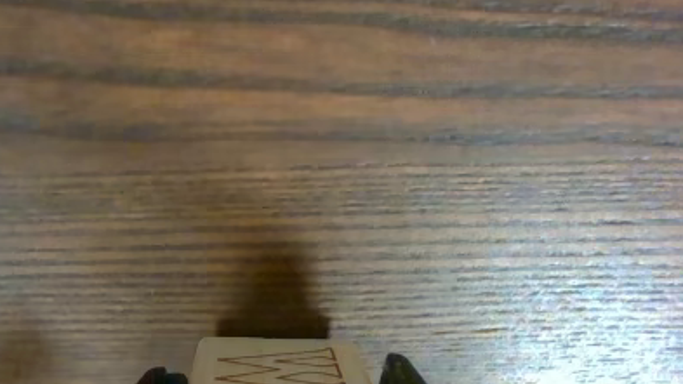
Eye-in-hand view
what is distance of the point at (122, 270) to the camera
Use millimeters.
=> ~104mm
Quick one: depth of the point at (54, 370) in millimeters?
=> ~105mm
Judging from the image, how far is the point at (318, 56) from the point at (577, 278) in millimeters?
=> ~70mm
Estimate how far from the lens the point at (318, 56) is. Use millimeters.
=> ~102mm
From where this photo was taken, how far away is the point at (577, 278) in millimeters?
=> ~122mm
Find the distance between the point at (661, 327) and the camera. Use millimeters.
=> ~128mm
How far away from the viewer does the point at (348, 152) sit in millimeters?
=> ~107mm
